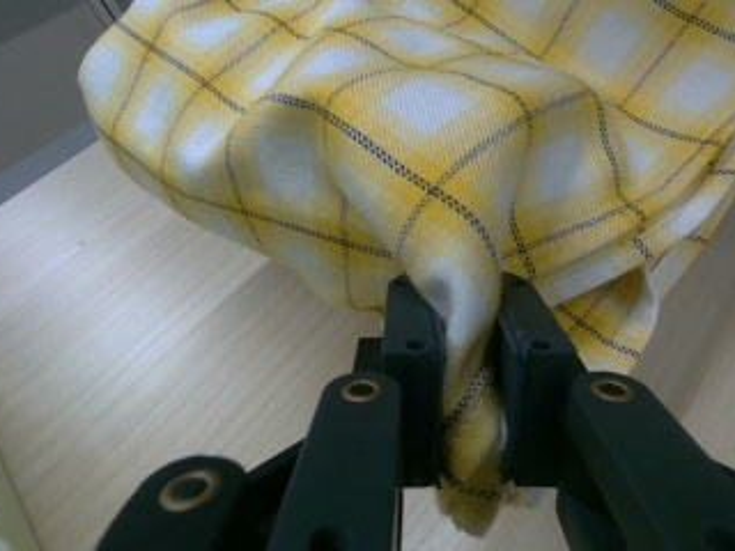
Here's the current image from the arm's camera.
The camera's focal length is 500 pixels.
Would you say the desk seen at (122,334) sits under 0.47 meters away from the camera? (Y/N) Y
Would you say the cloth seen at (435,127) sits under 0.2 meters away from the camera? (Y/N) Y
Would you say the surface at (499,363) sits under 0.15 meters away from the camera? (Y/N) Y
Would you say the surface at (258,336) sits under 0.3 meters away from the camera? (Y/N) Y
